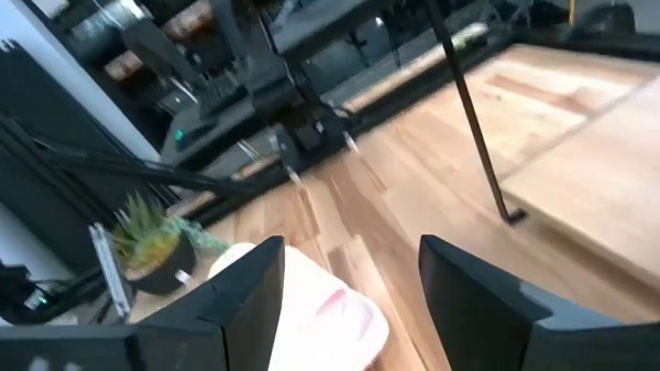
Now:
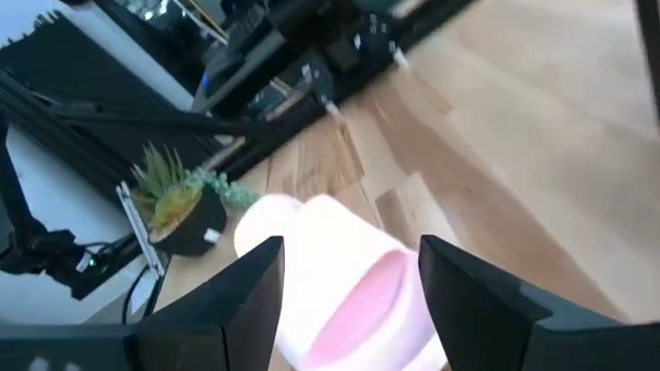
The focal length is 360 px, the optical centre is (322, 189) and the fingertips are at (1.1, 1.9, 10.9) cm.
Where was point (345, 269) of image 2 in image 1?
[308, 301]
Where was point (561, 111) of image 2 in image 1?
[454, 200]
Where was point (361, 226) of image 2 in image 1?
[319, 271]
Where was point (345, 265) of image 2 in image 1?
[308, 298]
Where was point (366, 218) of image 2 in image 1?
[321, 265]
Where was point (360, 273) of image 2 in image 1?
[318, 305]
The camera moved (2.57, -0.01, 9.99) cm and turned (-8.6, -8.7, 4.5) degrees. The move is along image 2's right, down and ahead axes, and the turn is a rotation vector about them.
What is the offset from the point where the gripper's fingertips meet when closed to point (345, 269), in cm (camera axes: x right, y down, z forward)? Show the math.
Match in image 1: (308, 301)
Lens distortion: small
With the camera's turn undone = (308, 301) rotated by (8.6, 8.7, -4.5) degrees = (369, 243)
Shift in y = 243 - 269 = -26 px
Pixels from centre = 243 - 189 = 54 px
Depth = (focal length * move down - pixels from centre * move ahead) / shift = (360 * (-0.01) - 54 * 9.99) / (-26) = (-3.6 - 539.46) / (-26) = -543.06 / (-26) = 20.9 cm
Right of the camera = (x - centre x) * depth / focal length = (345 - 322) * 20.9 / 360 = 1.3 cm
Down from the camera = (y - centre y) * depth / focal length = (269 - 189) * 20.9 / 360 = 4.6 cm
Offset = (right, down, depth) - fingertips = (1.3, 4.6, 20.9) - (1.1, 1.9, 10.9) = (0.2, 2.7, 10.0) cm
Is that point where the fingertips would close? no
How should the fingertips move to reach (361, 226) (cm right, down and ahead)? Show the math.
Match in image 1: (319, 271)
Lens distortion: small
With the camera's turn undone = (319, 271) rotated by (8.6, 8.7, -4.5) degrees = (378, 214)
Shift in x = 378 - 361 = 17 px
Pixels from centre = 378 - 322 = 56 px
Depth = (focal length * move right - pixels from centre * move ahead) / shift = (360 * 2.57 - 56 * 9.99) / 17 = (925.2 - 559.44) / 17 = 365.76 / 17 = 21.5 cm
Right of the camera = (x - centre x) * depth / focal length = (361 - 322) * 21.5 / 360 = 2.3 cm
Down from the camera = (y - centre y) * depth / focal length = (226 - 189) * 21.5 / 360 = 2.2 cm
Offset = (right, down, depth) - fingertips = (2.3, 2.2, 21.5) - (1.1, 1.9, 10.9) = (1.2, 0.3, 10.6) cm
Is that point where the fingertips would close? no
